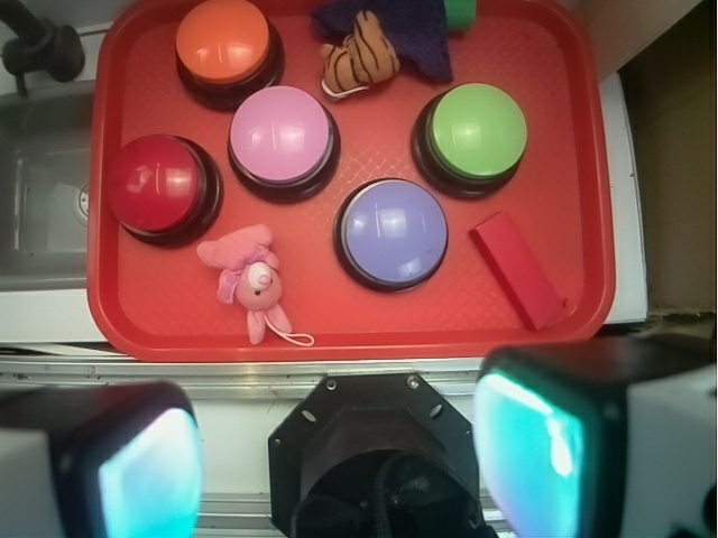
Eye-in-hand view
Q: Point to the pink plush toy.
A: (252, 275)
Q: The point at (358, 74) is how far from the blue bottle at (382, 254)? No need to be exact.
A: I can't answer that: there isn't a blue bottle in the photo.
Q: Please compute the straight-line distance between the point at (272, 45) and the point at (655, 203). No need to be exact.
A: approx. 337 mm
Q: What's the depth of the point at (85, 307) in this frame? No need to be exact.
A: approx. 290 mm
